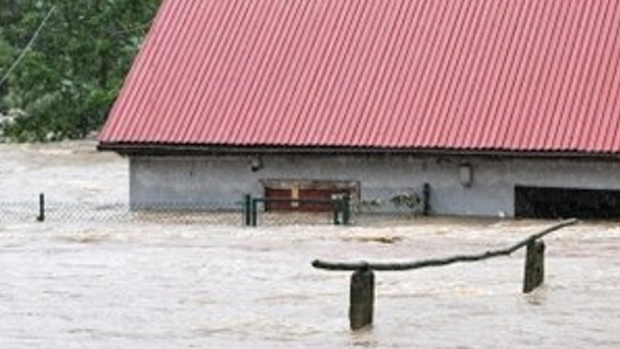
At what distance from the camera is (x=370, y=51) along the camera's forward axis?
127 feet

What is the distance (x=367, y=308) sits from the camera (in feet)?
71.2

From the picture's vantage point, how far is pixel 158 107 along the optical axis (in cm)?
3808

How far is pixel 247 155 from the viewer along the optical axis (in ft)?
121

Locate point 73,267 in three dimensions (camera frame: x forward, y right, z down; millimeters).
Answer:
(29604, -3550, 1396)

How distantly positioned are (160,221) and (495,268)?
9677mm

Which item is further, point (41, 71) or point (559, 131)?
point (41, 71)

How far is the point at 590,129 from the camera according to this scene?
3500 cm

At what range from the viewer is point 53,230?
3515 centimetres

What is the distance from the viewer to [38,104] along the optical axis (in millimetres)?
54802

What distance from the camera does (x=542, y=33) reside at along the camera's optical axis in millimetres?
37939

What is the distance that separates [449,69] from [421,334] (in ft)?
54.5

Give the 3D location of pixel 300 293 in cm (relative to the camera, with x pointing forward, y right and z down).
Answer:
(2563, -12, 155)

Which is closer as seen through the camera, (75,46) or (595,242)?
(595,242)

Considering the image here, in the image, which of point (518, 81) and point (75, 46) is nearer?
point (518, 81)

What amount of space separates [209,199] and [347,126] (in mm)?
3199

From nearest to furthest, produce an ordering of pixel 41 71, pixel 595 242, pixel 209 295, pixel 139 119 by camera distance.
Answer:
pixel 209 295 < pixel 595 242 < pixel 139 119 < pixel 41 71

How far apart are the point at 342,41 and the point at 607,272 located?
42.6 ft

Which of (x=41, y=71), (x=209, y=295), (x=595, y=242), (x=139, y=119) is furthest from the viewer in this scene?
(x=41, y=71)

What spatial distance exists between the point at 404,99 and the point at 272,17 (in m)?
4.42

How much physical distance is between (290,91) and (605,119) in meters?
6.33

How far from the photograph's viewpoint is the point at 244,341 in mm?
21382

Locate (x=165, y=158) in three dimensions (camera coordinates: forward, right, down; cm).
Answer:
(3780, -278, -30)
